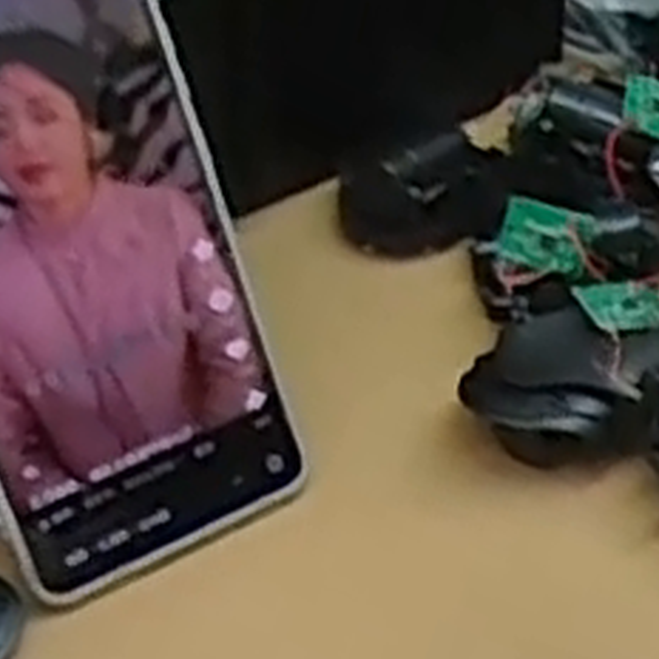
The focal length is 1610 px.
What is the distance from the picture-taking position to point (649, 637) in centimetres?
40.0

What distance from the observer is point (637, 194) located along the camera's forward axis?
0.504m

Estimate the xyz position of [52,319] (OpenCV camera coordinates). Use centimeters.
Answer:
(-6.6, -0.2, 39.4)

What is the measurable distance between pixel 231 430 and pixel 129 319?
0.040 metres

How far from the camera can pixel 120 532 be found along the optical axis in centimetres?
40.8

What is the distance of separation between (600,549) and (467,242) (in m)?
0.124

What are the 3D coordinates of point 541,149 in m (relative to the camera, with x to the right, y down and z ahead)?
(0.069, -0.059, 0.519)

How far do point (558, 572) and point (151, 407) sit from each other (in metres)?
0.111

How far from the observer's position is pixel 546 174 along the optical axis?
515mm

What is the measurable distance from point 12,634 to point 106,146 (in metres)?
0.119

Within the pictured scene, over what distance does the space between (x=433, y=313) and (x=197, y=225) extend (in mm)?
101

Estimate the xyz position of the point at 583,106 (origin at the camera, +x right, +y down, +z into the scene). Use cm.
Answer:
(8.3, -7.3, 52.1)

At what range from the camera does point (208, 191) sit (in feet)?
1.334

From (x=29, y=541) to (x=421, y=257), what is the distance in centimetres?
16.0

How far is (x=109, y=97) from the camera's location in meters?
0.392

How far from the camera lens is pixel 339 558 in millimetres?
416

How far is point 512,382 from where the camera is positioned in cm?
42.2

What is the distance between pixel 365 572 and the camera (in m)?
0.415
